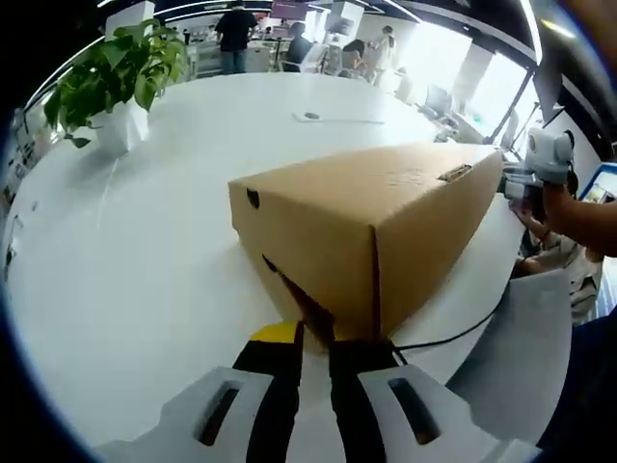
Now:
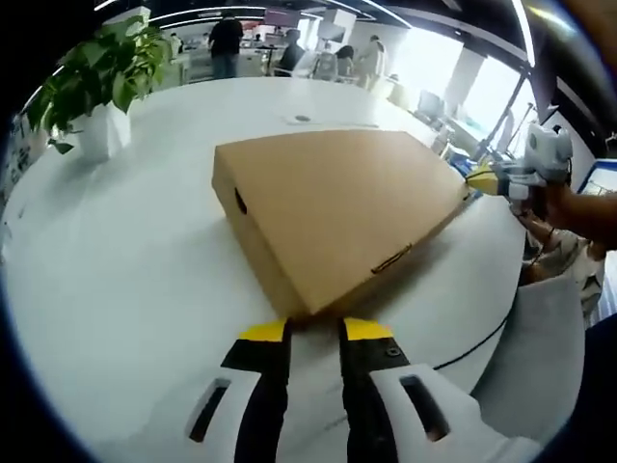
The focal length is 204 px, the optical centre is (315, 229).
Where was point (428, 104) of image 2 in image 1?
[436, 99]
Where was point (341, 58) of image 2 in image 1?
[349, 51]
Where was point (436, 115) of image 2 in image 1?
[443, 110]
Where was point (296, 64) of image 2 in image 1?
[304, 56]
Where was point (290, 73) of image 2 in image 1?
[298, 66]
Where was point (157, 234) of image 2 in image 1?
[186, 223]
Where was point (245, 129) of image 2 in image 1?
[260, 127]
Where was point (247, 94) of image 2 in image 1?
[258, 90]
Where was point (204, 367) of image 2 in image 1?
[230, 334]
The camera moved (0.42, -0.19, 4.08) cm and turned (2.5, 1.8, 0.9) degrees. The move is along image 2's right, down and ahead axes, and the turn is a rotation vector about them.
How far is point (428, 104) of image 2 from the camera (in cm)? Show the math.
Match in image 1: (436, 99)
Lens distortion: too large to triangulate
Estimated depth ≈ 214.8 cm
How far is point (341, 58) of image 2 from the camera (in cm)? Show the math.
Match in image 1: (349, 51)
Lens distortion: too large to triangulate
Estimated depth ≈ 216.0 cm
